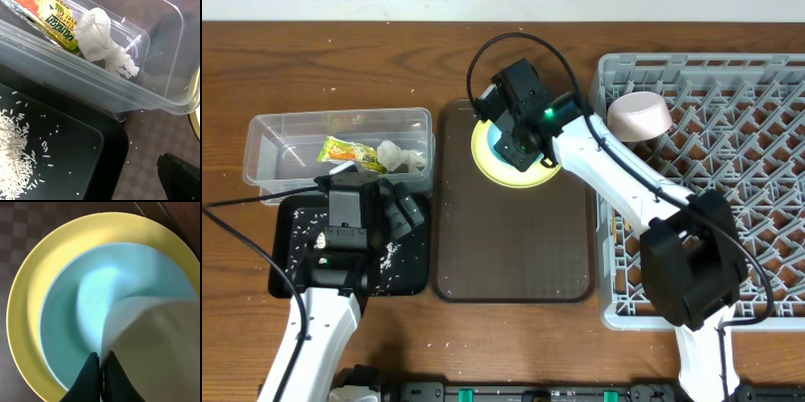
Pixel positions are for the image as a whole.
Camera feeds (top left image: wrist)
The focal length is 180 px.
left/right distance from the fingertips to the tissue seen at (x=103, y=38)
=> 1.2 inches to the right
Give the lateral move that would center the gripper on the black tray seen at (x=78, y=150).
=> 0.2 inches to the right
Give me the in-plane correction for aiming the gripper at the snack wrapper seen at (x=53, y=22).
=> 0.9 inches to the left, 2.4 inches up
